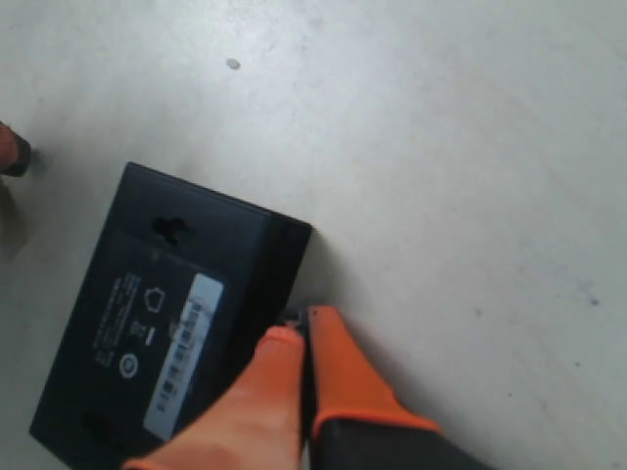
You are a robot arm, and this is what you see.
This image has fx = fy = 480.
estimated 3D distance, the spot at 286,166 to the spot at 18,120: 0.134 meters
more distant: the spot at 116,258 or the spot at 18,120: The spot at 18,120
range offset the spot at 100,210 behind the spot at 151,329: 0.054 meters
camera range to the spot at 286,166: 0.145 meters
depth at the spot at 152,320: 0.122 meters
